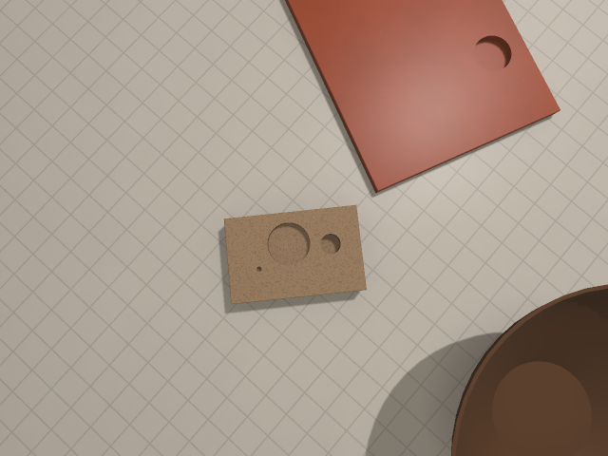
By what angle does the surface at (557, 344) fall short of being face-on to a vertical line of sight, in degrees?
45

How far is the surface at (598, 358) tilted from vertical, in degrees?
45

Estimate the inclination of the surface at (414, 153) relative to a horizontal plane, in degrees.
0

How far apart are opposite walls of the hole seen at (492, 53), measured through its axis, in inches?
1.3

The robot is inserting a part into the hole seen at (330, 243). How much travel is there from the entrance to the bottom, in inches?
0.3

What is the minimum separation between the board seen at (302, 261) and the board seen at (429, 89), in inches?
0.9

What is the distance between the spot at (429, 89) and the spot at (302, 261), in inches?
7.3

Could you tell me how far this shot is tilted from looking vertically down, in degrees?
5

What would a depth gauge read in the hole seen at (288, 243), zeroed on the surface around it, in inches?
0.2

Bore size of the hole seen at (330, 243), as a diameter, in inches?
0.6

